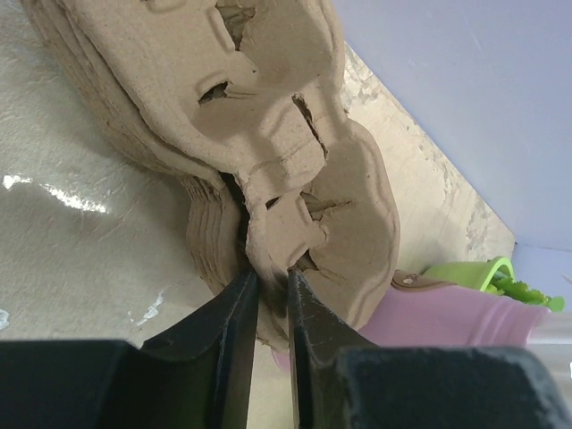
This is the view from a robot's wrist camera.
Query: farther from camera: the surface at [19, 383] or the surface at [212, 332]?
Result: The surface at [212, 332], it's more distant.
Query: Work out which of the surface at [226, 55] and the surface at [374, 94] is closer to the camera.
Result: That's the surface at [226, 55].
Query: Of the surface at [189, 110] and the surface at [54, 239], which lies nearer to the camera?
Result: The surface at [189, 110] is closer to the camera.
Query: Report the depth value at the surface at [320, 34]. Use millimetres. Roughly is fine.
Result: Roughly 138 mm.
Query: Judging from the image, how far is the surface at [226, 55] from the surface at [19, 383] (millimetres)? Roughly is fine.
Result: 140 mm or so.
